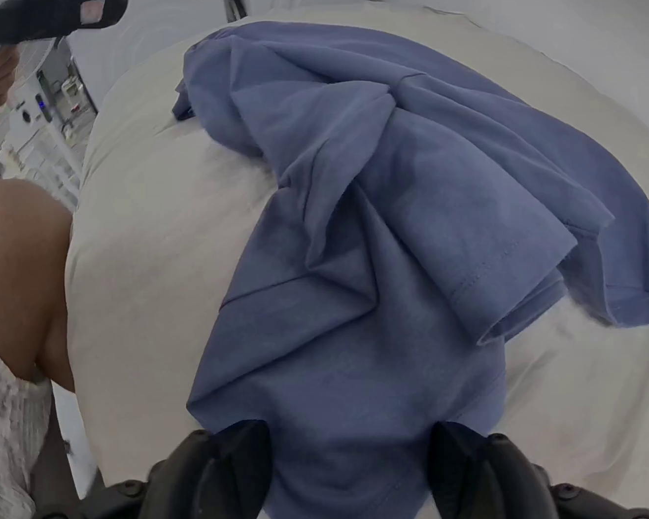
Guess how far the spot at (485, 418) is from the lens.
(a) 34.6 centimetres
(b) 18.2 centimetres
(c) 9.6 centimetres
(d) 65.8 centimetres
(c)
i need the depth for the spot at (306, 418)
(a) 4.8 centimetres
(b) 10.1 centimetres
(b)
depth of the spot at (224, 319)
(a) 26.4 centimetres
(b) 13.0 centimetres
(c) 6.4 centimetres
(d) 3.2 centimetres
(b)
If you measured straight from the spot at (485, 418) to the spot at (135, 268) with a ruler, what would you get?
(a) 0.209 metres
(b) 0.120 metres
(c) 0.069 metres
(a)
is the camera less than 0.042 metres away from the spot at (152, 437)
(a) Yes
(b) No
(b)
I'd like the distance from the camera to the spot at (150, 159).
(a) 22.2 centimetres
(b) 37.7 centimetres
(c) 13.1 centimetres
(a)
